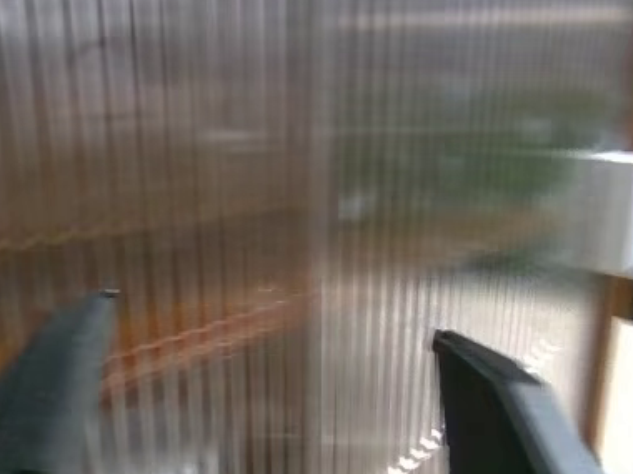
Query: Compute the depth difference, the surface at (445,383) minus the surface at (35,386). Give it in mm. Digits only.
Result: 35
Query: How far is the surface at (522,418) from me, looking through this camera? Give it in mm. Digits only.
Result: 89
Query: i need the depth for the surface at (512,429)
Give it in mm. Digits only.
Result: 89
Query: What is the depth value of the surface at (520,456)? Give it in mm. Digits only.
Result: 87
